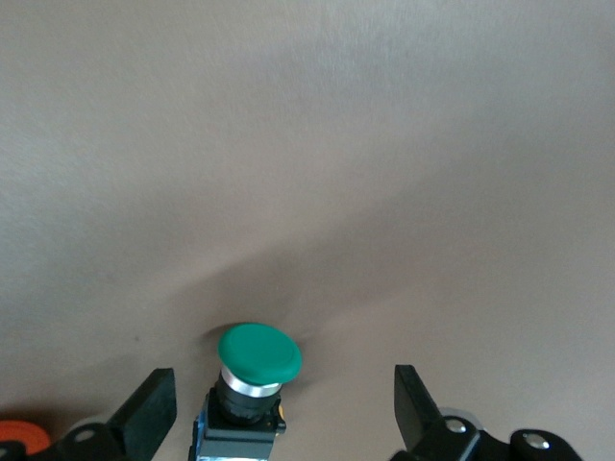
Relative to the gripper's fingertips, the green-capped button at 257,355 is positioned 0.013 metres to the left, 0.008 metres up and 0.001 metres forward.
